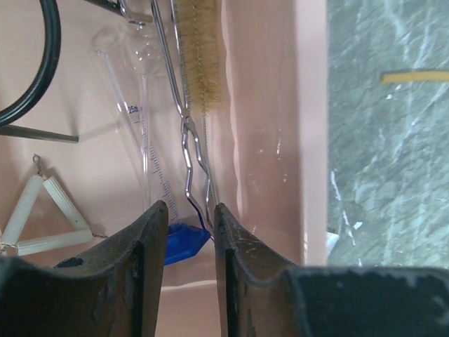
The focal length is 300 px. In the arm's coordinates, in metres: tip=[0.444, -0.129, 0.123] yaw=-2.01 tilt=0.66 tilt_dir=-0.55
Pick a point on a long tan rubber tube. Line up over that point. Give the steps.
Long tan rubber tube: pixel (445, 76)
Where the gripper would land: (185, 161)
Gap right in the picture ≈ 0.223 m
Gap up in the picture ≈ 0.071 m
Picture right, in the arm's axes = (cos(yaw), sin(yaw)) = (cos(-2.01), sin(-2.01)) = (-0.425, -0.905)
Picture up, in the arm's axes = (-sin(yaw), cos(yaw)) = (0.905, -0.425)
Move = gap right · picture right + gap up · picture up = 0.223 · (-0.425, -0.905) + 0.071 · (0.905, -0.425) = (-0.031, -0.232) m
Goal = tip + move = (0.444, -0.129) + (-0.031, -0.232) = (0.413, -0.361) m
Distance to move = √((-0.031)² + (-0.232)²) = 0.234 m
Lined up already (within 0.02 m)? 0.234 ≥ 0.02, so no
